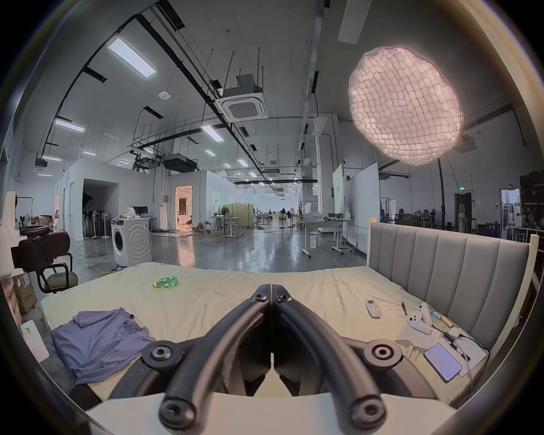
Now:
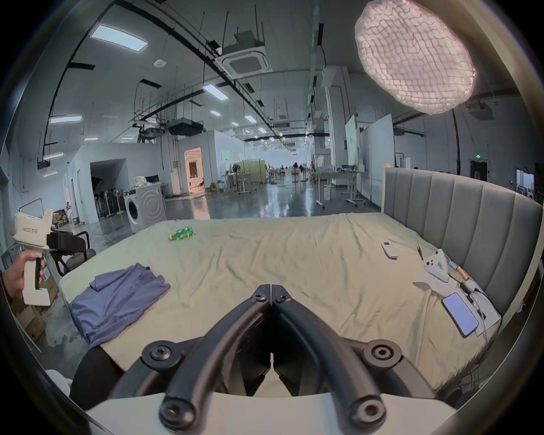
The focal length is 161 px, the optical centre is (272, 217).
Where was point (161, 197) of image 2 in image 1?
[148, 232]
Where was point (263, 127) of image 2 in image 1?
[254, 172]
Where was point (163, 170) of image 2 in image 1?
[153, 203]
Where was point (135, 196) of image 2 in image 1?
[122, 227]
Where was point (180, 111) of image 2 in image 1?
[177, 146]
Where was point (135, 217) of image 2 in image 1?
[120, 249]
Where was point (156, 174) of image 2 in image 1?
[146, 206]
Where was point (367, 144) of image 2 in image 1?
[353, 192]
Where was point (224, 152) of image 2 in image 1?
[214, 193]
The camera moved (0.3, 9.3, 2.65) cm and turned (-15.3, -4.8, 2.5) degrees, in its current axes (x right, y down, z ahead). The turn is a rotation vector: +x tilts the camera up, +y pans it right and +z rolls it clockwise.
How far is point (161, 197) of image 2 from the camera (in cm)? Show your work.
Match in image 1: (148, 232)
Lens distortion: too large to triangulate
Depth: about 253.0 cm
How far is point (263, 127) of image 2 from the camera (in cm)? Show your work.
Match in image 1: (254, 172)
Lens distortion: too large to triangulate
Depth: about 706.8 cm
